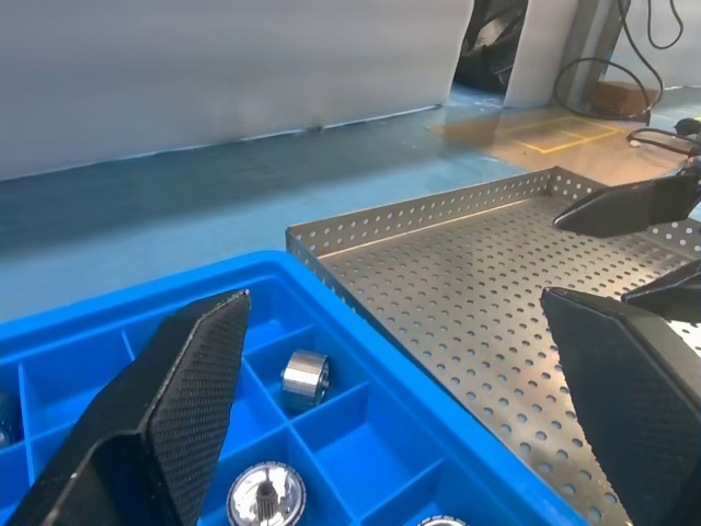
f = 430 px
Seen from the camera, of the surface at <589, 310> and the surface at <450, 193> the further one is the surface at <450, 193>.
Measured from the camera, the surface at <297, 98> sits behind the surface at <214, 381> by 609 mm.
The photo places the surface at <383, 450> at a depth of 229 mm.
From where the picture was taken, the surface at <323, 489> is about 184 mm away.
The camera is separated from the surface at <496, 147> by 731 mm.
